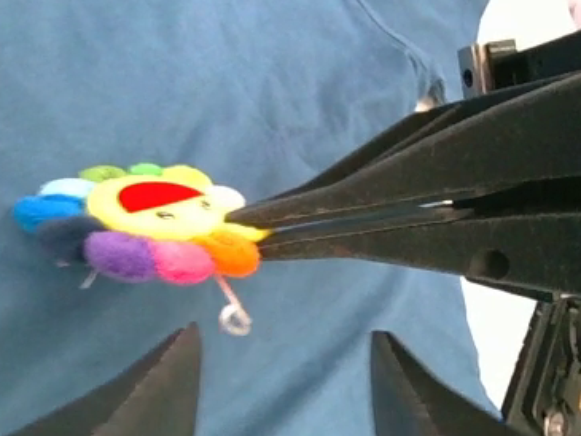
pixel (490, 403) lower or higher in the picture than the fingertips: lower
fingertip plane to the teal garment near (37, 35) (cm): 11
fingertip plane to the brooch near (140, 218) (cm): 3
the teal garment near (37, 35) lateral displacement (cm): left by 9
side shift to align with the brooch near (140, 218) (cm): left by 4
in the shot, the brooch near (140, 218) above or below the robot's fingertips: above
